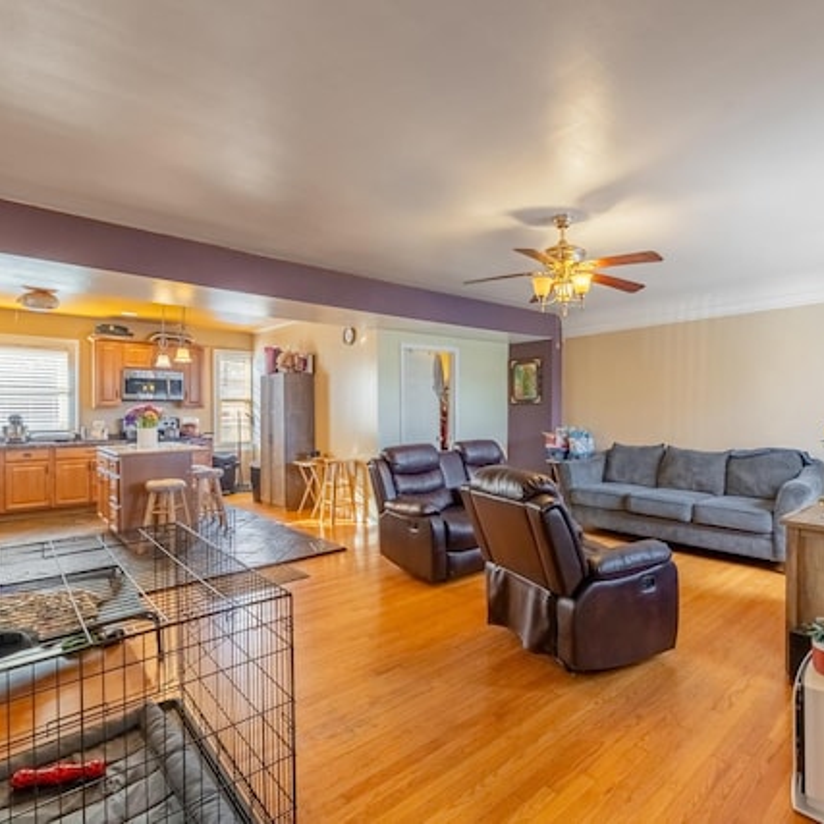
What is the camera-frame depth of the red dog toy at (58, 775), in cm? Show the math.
Edges: (9, 782), (107, 768)
Real size across the line of sight: about 31.3 cm
Size in pixels = sqrt((107 - 9)^2 + (782 - 768)^2) = 99 px
Focal length: about 530 px
Depth = focal length * real size / size in pixels = 530 * 31.3 / 99 = 167.6 cm
